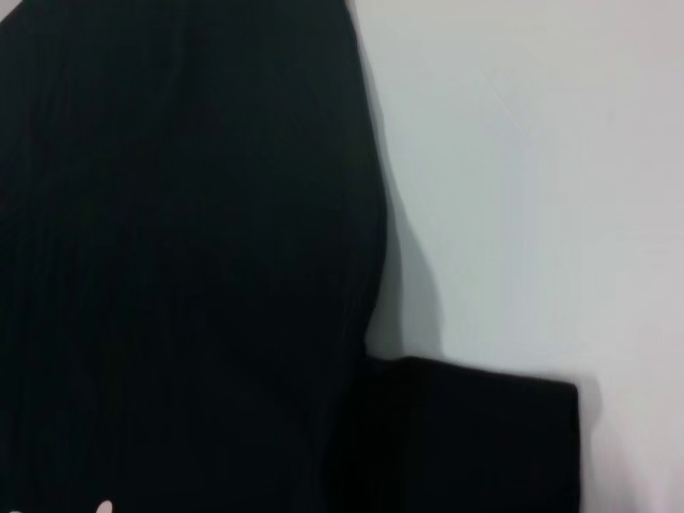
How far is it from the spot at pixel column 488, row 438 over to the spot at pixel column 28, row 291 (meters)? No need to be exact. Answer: 0.34 meters
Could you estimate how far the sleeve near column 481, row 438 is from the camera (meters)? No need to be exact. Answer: 0.23 meters
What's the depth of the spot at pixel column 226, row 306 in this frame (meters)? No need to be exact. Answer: 0.32 meters
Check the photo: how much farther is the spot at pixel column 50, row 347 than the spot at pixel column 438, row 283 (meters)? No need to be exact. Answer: 0.14 meters
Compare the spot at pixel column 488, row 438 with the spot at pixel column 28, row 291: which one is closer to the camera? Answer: the spot at pixel column 488, row 438
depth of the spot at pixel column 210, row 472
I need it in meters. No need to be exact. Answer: 0.29 meters
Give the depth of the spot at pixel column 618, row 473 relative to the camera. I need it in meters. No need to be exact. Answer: 0.20 meters
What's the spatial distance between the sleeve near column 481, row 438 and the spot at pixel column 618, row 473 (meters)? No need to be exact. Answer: 0.05 meters
